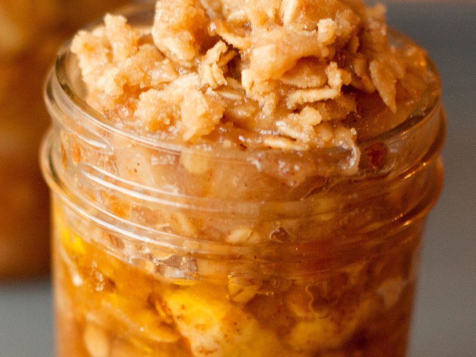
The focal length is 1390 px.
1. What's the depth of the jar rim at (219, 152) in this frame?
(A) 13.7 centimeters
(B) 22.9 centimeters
B
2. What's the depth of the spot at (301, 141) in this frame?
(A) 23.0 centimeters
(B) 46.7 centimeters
A
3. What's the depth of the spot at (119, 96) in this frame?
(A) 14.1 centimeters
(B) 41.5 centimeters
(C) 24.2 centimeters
C
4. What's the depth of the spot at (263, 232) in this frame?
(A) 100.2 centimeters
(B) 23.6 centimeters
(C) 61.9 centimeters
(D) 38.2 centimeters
B
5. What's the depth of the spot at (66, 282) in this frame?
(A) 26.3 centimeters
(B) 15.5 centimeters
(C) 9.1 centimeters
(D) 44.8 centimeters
A
